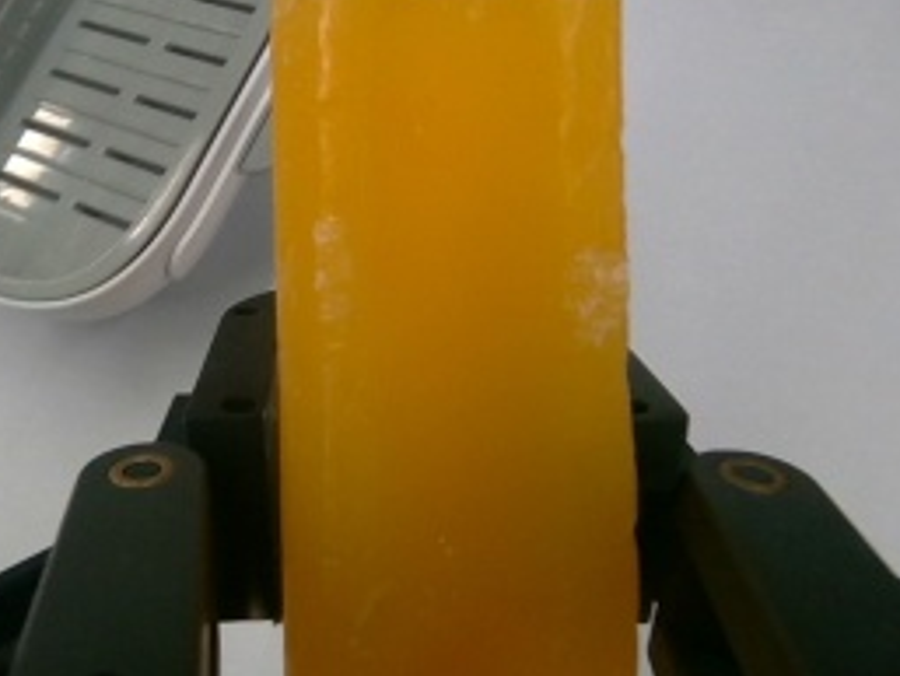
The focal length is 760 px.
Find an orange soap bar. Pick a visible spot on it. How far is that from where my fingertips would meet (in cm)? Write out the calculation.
Where the fingertips would meet: pixel (387, 342), depth ≈ 10.8 cm
Orange soap bar: pixel (460, 488), depth ≈ 7.3 cm
Forward = object depth − fingertip depth = 7.3 − 10.8 = -3.5 cm
Right of the fingertips ≈ 0.6 cm
Down from the fingertips ≈ 1.6 cm
Straight-line distance = √(forward² + right² + down²) = √((-3.5)² + 0.6² + 1.6²) = 3.9 cm
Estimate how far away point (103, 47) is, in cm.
20.1
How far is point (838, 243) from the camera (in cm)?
22.9
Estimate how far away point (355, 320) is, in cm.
7.3
